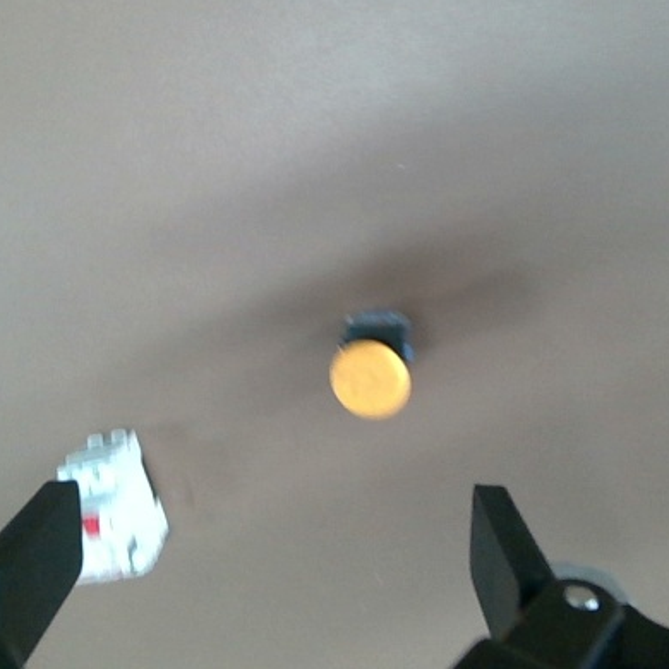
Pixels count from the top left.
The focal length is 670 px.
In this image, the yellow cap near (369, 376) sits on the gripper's right.
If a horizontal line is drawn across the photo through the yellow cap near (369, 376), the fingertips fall below it.
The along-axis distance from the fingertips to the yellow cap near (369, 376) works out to 0.171 meters.
